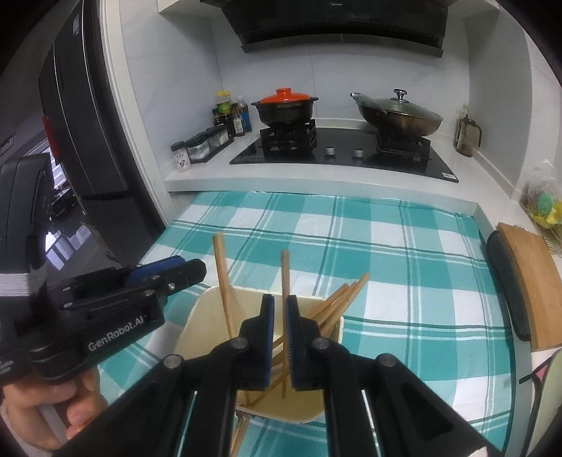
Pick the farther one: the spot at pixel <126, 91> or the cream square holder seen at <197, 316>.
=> spot at pixel <126, 91>
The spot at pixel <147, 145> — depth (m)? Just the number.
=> 0.583
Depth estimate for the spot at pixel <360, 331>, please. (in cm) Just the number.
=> 29.3
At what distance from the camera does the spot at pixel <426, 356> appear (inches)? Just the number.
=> 9.2
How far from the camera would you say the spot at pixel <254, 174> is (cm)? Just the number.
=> 59.5
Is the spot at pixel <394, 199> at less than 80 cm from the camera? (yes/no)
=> yes
